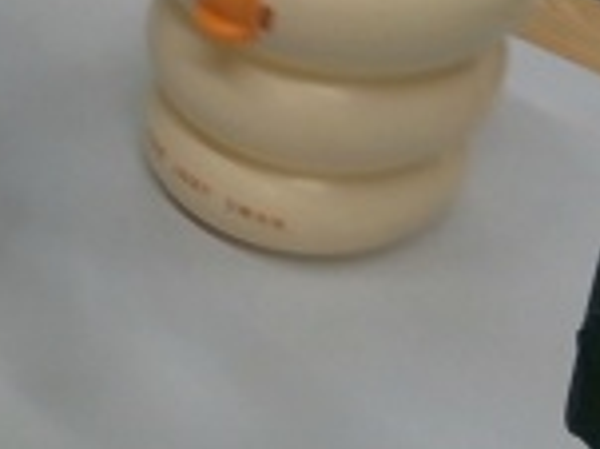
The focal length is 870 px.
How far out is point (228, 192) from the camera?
0.807ft

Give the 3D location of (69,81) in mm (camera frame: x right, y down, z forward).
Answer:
(-84, -53, 309)

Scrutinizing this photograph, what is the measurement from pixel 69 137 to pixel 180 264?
68 millimetres

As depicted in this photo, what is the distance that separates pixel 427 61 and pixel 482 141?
0.111 m

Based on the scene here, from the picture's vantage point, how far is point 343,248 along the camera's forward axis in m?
0.257

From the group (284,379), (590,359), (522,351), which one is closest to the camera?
(590,359)

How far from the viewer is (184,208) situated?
273 mm

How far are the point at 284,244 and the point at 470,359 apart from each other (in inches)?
2.36

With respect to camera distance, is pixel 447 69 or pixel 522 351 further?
pixel 522 351

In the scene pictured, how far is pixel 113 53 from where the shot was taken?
32.5 cm

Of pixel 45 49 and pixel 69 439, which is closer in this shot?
pixel 69 439

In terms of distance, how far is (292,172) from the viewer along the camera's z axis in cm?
24.2

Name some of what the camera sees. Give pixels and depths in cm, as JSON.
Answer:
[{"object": "cup", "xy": [347, 33], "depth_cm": 20.6}]

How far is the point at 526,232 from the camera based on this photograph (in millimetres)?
292

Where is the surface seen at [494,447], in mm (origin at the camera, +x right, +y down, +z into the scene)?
(48, 57, 232)

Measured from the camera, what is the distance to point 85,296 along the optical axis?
240mm

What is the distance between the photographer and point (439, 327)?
0.257 m
